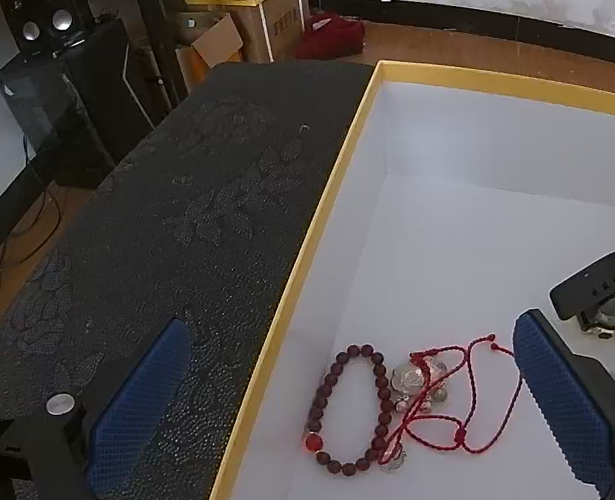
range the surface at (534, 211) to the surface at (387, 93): 0.146 meters
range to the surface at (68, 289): 0.310 meters
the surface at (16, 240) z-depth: 1.003 meters
